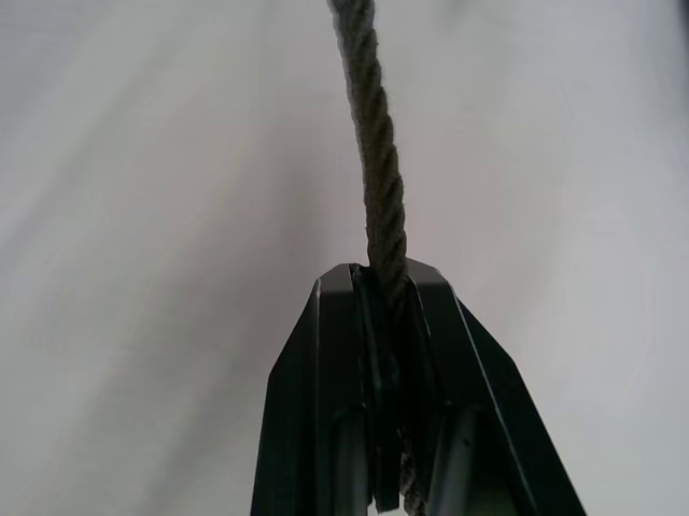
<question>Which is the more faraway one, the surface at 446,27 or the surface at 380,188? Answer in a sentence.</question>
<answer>Given the surface at 446,27 and the surface at 380,188, the farther one from the lens is the surface at 446,27.</answer>
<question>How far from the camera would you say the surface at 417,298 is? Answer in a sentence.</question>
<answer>The depth of the surface at 417,298 is 70 mm.</answer>
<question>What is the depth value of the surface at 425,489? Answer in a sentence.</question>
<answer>Looking through the camera, the surface at 425,489 is about 64 mm away.</answer>
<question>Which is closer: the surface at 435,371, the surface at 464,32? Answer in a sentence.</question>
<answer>Between the surface at 435,371 and the surface at 464,32, the lens is nearest to the surface at 435,371.</answer>
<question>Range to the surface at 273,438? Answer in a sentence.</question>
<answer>Looking through the camera, the surface at 273,438 is about 58 mm away.</answer>
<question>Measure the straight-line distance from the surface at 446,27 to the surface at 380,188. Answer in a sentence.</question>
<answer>The straight-line distance between the surface at 446,27 and the surface at 380,188 is 157 mm.</answer>
